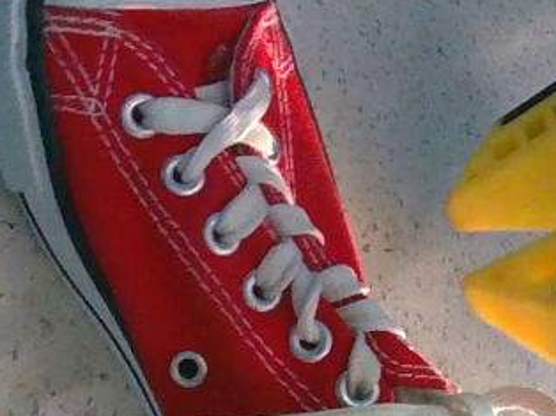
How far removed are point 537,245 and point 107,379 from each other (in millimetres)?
128

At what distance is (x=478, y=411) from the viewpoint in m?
0.142

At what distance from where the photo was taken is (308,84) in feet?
0.832

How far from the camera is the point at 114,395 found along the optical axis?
0.177 metres

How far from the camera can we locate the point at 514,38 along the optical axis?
0.361 metres

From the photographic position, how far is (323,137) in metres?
0.252

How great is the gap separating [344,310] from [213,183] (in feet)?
0.136

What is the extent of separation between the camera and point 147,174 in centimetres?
15.4

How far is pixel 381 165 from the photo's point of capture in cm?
26.9

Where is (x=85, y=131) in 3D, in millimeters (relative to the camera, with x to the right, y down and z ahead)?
(-42, -16, 152)

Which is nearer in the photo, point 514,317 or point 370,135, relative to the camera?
point 514,317

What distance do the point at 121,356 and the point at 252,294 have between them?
4.2cm

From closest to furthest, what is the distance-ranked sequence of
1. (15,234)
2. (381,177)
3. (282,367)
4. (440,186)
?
(282,367) → (15,234) → (381,177) → (440,186)

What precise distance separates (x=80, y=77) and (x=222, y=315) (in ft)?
0.198

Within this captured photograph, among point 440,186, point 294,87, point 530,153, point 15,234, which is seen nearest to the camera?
point 15,234

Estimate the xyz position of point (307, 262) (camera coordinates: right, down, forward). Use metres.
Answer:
(0.007, 0.013, 0.160)

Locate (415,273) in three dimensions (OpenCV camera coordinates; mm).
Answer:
(53, 26, 267)

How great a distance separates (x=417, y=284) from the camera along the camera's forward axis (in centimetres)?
26.6

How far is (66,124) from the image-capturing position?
0.496 feet

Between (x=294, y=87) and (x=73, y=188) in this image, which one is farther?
(x=294, y=87)

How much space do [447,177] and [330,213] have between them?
114mm

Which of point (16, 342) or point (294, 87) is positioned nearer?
point (16, 342)
